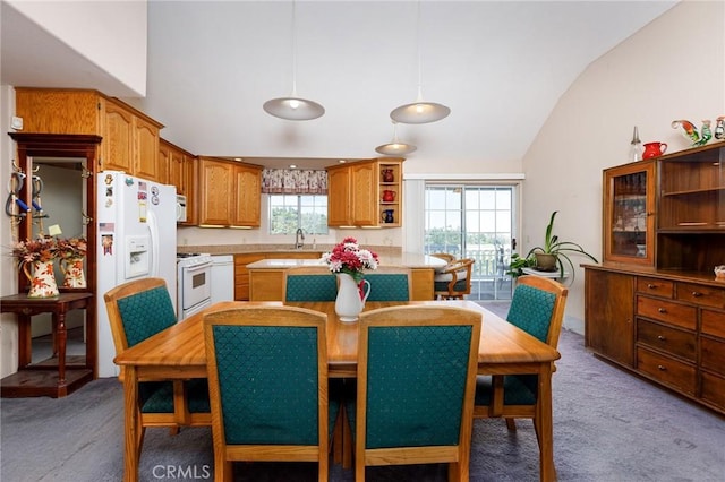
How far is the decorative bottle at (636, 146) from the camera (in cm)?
305.0
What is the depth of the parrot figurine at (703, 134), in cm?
240.6
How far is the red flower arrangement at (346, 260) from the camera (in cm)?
166.6
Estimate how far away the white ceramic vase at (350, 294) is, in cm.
173.1
